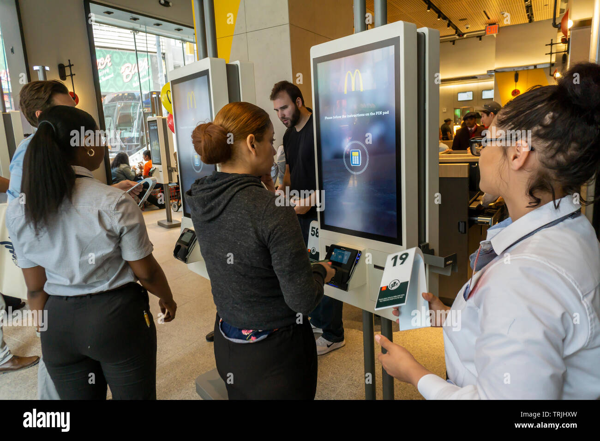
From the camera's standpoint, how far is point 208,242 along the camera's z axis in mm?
1366

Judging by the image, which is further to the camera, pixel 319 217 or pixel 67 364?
pixel 319 217

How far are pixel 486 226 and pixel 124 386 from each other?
10.2ft

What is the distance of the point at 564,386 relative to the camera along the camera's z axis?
30.3 inches

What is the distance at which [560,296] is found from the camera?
69cm

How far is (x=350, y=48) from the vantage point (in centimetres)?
172

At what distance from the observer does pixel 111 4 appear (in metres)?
8.21

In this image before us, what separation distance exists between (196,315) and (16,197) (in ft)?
8.02

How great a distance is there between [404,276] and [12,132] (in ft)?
17.4

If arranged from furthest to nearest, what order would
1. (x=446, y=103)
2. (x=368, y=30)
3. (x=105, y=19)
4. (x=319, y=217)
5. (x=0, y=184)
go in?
(x=446, y=103), (x=105, y=19), (x=0, y=184), (x=319, y=217), (x=368, y=30)

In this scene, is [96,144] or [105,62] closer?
[96,144]

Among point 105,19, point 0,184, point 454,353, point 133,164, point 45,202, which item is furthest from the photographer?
point 133,164

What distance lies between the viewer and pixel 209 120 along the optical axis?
2529 mm

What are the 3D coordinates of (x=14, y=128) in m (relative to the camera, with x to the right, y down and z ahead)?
(-3.41, -1.10, 4.77)

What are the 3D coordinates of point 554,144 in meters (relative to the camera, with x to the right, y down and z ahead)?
(0.51, -0.15, 0.80)

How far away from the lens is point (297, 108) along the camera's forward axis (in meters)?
2.79

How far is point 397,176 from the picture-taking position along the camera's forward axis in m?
1.65

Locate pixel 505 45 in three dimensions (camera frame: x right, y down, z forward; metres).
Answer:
(6.39, -5.45, 12.41)

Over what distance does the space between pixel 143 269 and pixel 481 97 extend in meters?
14.2

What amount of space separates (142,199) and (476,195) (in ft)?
8.78

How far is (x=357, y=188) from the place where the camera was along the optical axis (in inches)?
73.0

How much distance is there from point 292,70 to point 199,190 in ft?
12.3

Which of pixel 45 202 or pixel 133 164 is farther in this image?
pixel 133 164
